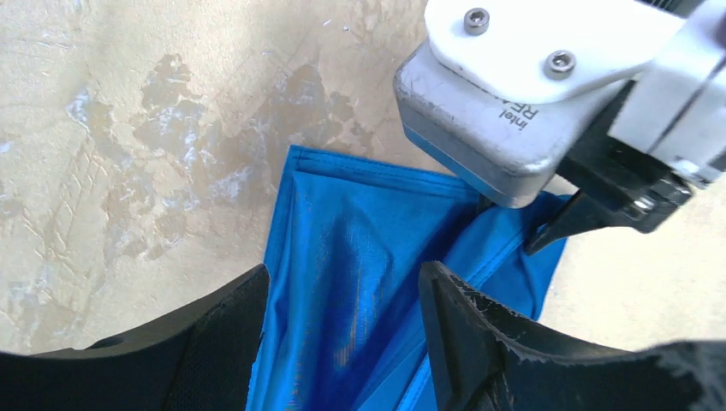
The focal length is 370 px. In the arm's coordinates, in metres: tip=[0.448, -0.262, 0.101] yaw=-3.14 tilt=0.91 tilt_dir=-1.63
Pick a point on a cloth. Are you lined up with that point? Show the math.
Cloth: at (371, 217)
Where the gripper would land if lowered vertically: (345, 259)
Offset right in the image ≈ 0.015 m
Offset up in the image ≈ 0.025 m
Image right, in the arm's axes = (cos(yaw), sin(yaw)) = (cos(-3.14), sin(-3.14)) = (-1.000, -0.002)
Image up, in the arm's axes = (-sin(yaw), cos(yaw)) = (0.002, -1.000)
Move = offset right × image right + offset up × image up = 0.015 × (-1.000, -0.002) + 0.025 × (0.002, -1.000) = (-0.015, -0.025) m
New position = tip + move = (0.448, -0.262) + (-0.015, -0.025) = (0.433, -0.287) m
Length of the move = √((-0.015)² + (-0.025)²) = 0.029 m
Lined up (within 0.02 m)? 0.029 ≥ 0.02, so no
